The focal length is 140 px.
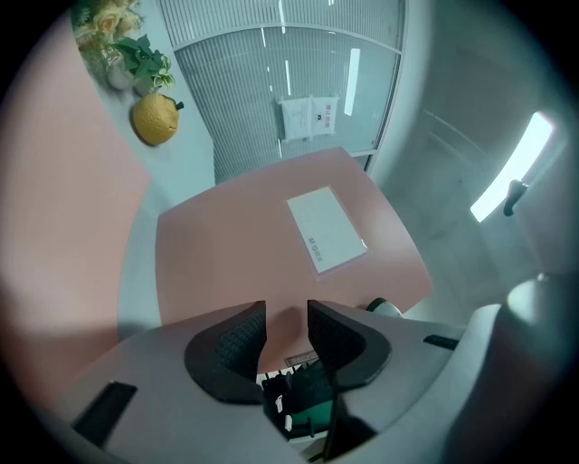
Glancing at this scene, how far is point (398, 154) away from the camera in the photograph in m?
1.463

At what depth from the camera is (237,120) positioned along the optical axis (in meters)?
0.783

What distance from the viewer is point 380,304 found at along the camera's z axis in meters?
0.090

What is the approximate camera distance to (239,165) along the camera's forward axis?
1.093 meters

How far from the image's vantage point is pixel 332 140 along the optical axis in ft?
3.765

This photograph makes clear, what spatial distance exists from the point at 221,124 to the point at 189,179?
79.9 cm

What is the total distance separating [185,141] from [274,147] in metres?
0.889

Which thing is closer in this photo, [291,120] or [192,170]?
[192,170]

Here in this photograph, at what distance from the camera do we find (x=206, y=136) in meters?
0.558

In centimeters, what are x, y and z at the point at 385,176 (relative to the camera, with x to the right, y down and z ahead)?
(156.3, -92.1, 179.6)

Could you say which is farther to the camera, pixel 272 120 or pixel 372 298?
pixel 272 120

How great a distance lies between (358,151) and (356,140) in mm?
166

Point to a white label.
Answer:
(325, 227)

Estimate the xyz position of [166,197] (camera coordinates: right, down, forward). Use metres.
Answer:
(-0.231, -0.072, 0.208)

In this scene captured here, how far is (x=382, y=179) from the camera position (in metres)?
1.853

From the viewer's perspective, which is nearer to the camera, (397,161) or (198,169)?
(198,169)

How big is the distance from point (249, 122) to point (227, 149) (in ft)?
0.874

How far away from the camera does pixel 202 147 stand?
18.31 inches
